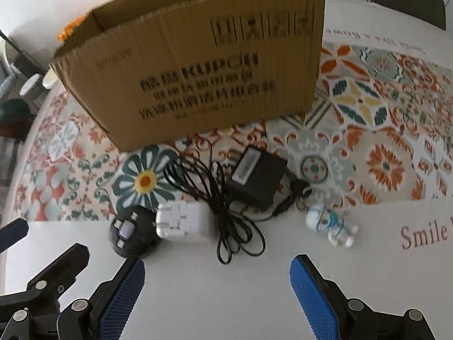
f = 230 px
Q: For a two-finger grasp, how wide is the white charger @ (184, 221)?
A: I'd say 31 millimeters.
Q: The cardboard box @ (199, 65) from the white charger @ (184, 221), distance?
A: The distance is about 129 millimeters.
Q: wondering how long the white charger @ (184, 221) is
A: That's around 47 millimeters.
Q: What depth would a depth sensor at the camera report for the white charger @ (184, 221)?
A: Maybe 178 millimeters.
